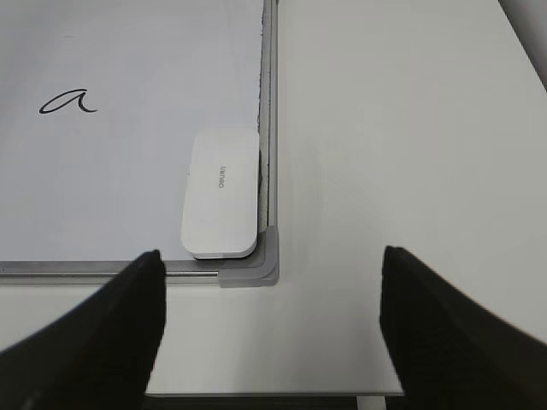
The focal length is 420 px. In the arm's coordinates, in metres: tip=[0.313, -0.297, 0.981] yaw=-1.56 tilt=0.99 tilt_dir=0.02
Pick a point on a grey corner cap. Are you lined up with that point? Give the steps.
Grey corner cap: pixel (261, 272)
Where the gripper would land if lowered vertically: (270, 381)
Gap right in the image ≈ -0.006 m
Gap up in the image ≈ 0.075 m
Image right, in the arm's axes = (cos(yaw), sin(yaw)) = (cos(-1.56), sin(-1.56)) = (0.011, -1.000)
Image up, in the arm's axes = (-sin(yaw), cos(yaw)) = (1.000, 0.011)
Move = gap right × image right + gap up × image up = -0.006 × (0.011, -1.000) + 0.075 × (1.000, 0.011) = (0.075, 0.007) m
Target = tip + move = (0.313, -0.297) + (0.075, 0.007) = (0.388, -0.290) m
Length of the move = √(0.075² + 0.007²) = 0.075 m
Lined up (within 0.02 m)? 0.075 ≥ 0.02, so no
